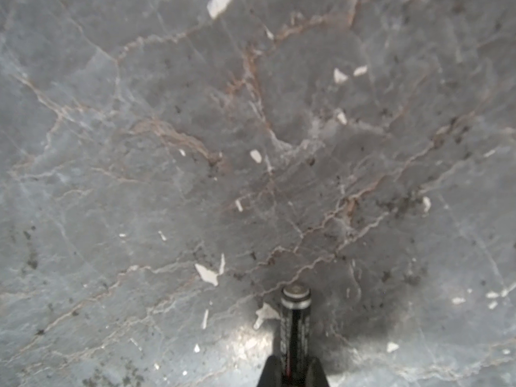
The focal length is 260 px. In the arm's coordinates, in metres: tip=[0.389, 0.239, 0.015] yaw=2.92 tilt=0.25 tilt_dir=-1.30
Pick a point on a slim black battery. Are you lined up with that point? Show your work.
Slim black battery: at (296, 321)
Going straight down, the gripper lands at: (294, 361)
Offset right in the image ~ 0.002 m
Offset up in the image ~ 0.020 m
Image right, in the arm's axes = (cos(yaw), sin(yaw)) = (cos(2.92), sin(2.92)) = (-0.976, 0.220)
Image up, in the arm's axes = (-sin(yaw), cos(yaw)) = (-0.220, -0.976)
Move = offset right * image right + offset up * image up = 0.002 * (-0.976, 0.220) + 0.020 * (-0.220, -0.976) = (-0.006, -0.019) m
New position = tip + move = (0.389, 0.239) + (-0.006, -0.019) = (0.383, 0.220) m
Length of the move = sqrt((-0.006)**2 + (-0.019)**2) = 0.01992 m
Lined up (within 0.02 m)? 0.01992 < 0.02, so yes
